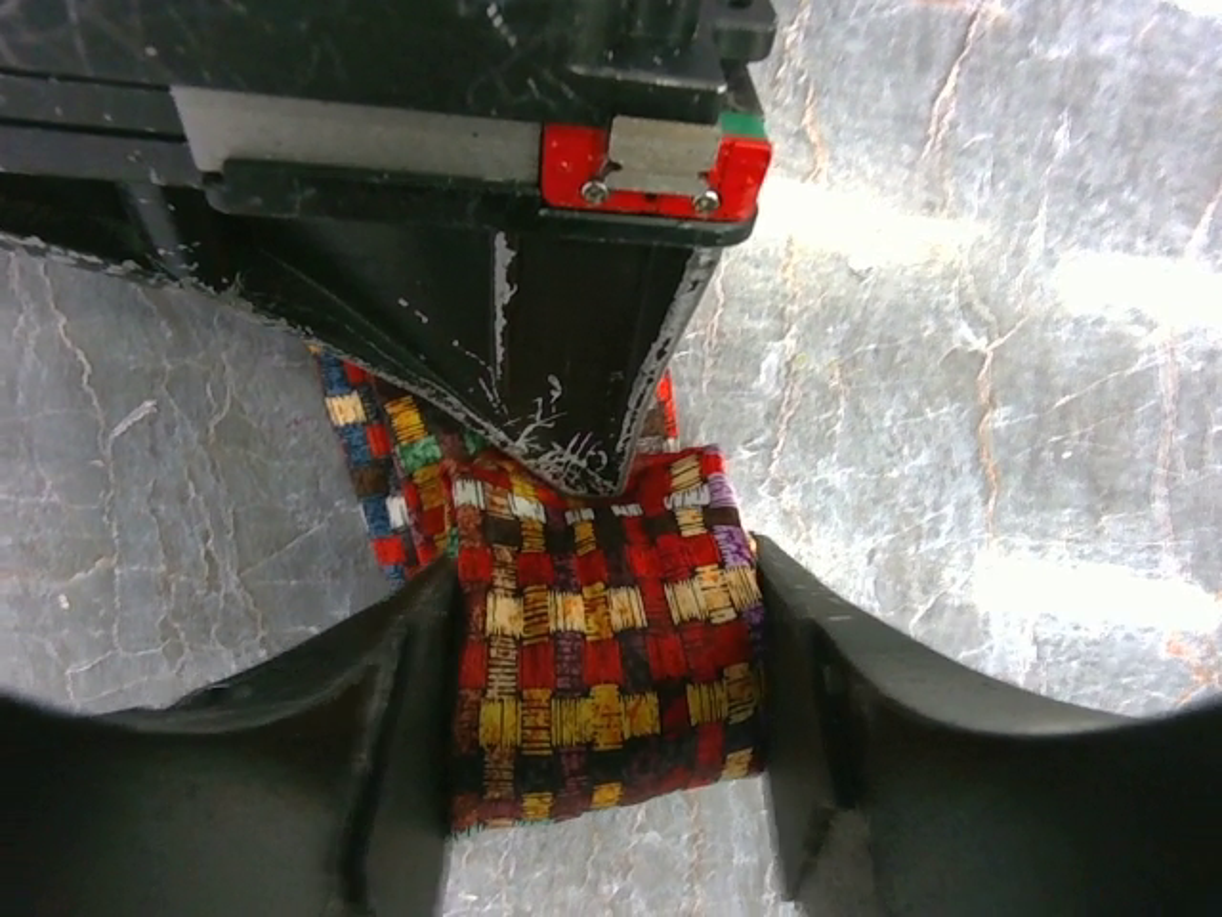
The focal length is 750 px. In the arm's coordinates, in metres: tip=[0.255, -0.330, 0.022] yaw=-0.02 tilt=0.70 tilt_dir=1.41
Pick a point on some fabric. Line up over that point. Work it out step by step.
Fabric: pixel (608, 667)
Going straight down, the gripper lands at: (613, 555)
Gap right in the image ≈ -0.005 m
Gap up in the image ≈ -0.005 m
Image right, in the arm's axes = (cos(yaw), sin(yaw)) = (cos(-0.02), sin(-0.02)) = (1.000, -0.020)
Image up, in the arm's axes = (-sin(yaw), cos(yaw)) = (0.020, 1.000)
Move = gap right · image right + gap up · image up = -0.005 · (1.000, -0.020) + (-0.005) · (0.020, 1.000) = (-0.005, -0.005) m
Goal = tip + move = (0.255, -0.330) + (-0.005, -0.005) = (0.250, -0.335) m
Distance to move = √((-0.005)² + (-0.005)²) = 0.007 m
Lined up to begin with (within 0.02 m)? 0.007 < 0.02, so yes
